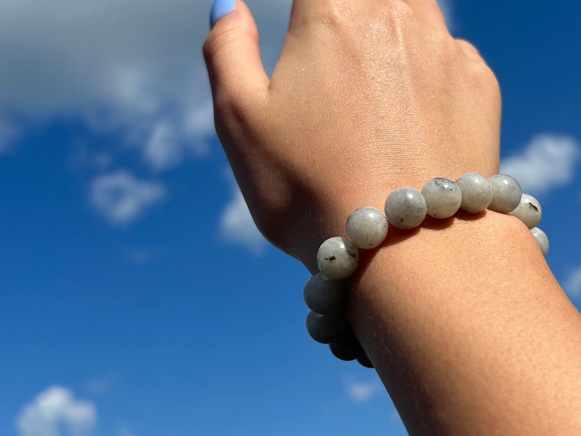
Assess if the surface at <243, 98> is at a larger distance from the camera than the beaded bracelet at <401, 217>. yes
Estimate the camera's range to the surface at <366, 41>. 29.9 cm
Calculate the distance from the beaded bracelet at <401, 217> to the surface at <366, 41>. 7.9 cm
